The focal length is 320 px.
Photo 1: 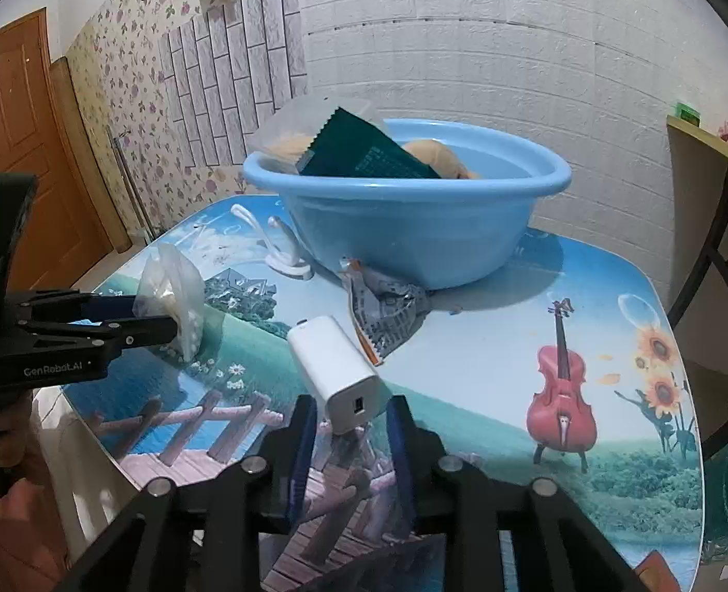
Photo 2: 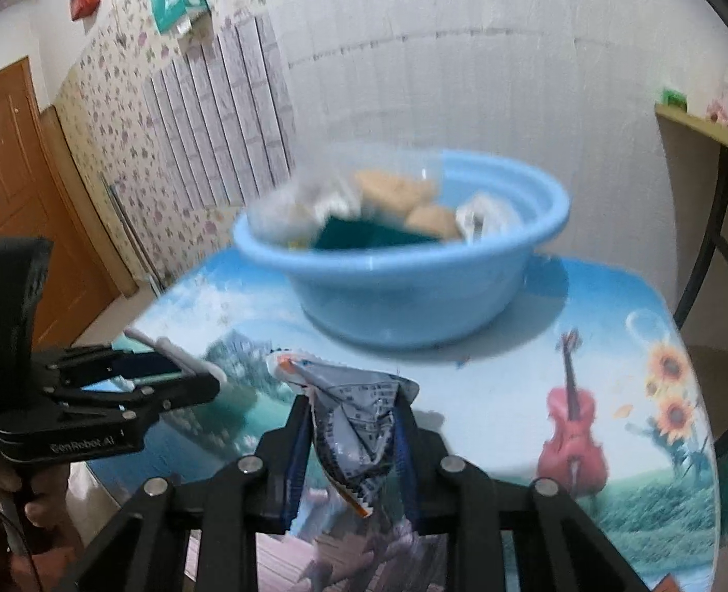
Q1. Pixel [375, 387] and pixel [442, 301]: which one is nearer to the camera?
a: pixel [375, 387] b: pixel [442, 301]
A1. a

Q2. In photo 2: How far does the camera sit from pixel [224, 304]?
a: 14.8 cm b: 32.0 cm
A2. b

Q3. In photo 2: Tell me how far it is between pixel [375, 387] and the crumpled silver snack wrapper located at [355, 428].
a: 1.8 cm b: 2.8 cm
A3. a

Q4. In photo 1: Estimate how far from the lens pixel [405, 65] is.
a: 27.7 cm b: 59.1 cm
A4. b

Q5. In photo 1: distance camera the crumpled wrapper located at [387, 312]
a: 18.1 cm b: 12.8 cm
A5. a

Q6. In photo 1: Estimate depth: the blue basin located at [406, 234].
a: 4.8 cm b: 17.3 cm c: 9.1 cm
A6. b

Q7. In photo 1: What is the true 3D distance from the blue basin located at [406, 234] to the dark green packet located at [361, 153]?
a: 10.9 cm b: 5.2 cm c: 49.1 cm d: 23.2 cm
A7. b

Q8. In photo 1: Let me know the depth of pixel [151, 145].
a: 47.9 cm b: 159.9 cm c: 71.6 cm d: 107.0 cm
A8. d

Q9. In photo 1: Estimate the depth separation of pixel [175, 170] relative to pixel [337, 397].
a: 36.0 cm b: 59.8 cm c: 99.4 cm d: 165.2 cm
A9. c

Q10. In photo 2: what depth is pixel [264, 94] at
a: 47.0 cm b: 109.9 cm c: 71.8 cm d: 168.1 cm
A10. c

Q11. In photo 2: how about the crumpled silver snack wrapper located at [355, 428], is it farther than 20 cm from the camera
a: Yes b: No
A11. b

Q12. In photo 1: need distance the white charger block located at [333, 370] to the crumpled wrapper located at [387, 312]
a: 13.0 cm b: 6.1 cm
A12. b

